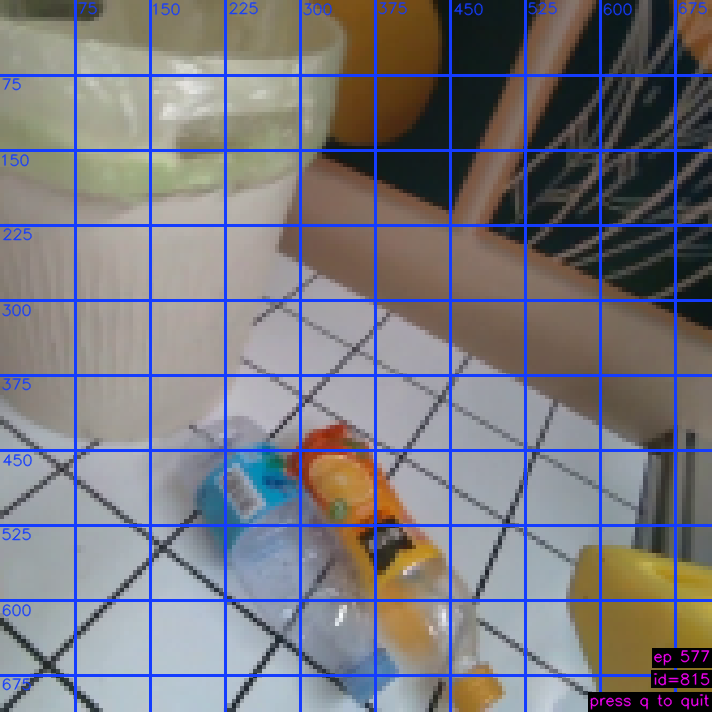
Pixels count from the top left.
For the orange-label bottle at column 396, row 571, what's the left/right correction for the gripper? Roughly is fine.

Right 74 mm.

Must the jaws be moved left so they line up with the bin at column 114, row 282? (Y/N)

Y.

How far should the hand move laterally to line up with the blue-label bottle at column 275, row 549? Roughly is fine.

Left 2 mm.

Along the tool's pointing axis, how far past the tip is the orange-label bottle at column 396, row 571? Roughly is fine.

Around 202 mm.

